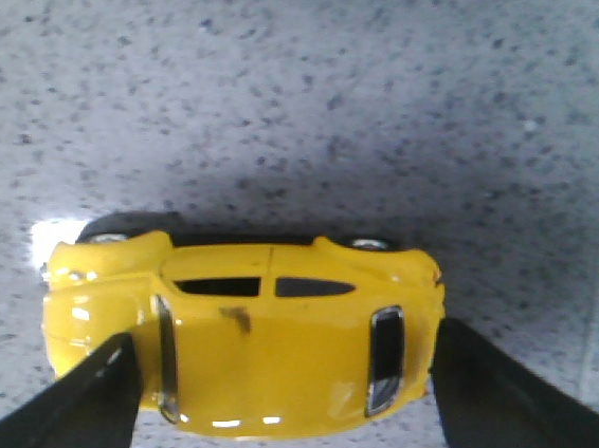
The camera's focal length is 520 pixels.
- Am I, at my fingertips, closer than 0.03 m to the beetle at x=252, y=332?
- Yes.
